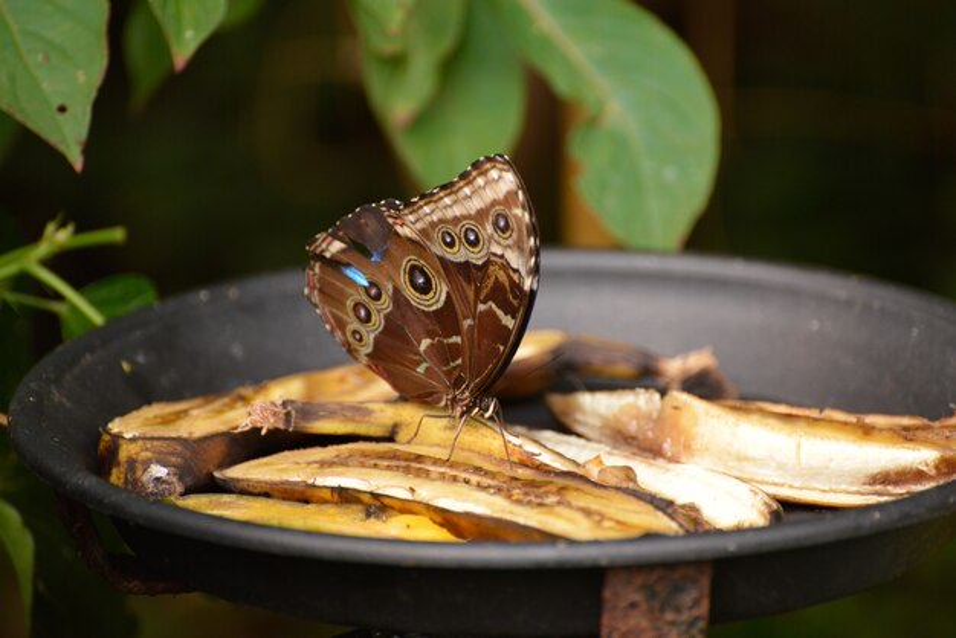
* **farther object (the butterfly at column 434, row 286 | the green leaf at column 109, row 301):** the green leaf
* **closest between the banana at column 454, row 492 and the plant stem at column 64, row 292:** the banana
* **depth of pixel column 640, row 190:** 812 mm
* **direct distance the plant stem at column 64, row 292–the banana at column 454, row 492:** 216 mm
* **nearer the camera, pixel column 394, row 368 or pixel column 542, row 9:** pixel column 394, row 368
